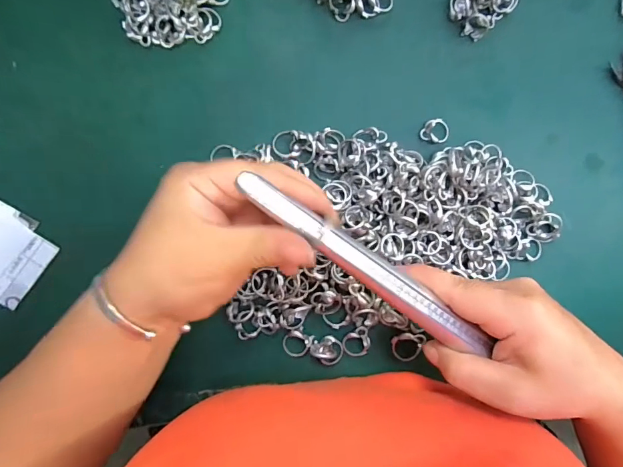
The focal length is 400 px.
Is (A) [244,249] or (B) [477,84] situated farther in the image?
(B) [477,84]

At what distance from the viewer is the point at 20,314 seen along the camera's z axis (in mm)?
321

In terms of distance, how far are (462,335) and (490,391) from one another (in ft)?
0.10

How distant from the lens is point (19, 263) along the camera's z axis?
319 mm

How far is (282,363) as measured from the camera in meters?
0.32

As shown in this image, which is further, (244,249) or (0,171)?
(0,171)

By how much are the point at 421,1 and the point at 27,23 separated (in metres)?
0.30

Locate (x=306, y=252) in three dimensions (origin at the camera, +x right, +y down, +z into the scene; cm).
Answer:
(-0.2, 0.9, 19.3)

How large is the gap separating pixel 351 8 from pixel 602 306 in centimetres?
33.7

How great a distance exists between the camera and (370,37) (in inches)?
12.63

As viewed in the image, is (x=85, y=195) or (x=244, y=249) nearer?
(x=244, y=249)

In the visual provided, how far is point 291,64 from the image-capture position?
322 mm

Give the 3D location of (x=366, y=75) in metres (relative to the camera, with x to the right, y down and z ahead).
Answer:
(0.047, -0.133, 0.324)

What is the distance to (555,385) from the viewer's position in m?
0.20

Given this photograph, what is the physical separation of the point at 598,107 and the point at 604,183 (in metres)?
0.07

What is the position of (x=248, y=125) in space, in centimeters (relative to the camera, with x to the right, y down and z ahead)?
(-4.8, -8.7, 31.9)

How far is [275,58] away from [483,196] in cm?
20.3

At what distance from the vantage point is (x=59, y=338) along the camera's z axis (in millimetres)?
233

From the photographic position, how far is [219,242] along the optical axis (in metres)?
0.20

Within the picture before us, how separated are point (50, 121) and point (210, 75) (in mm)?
120

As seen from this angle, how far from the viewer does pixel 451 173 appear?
11.59 inches
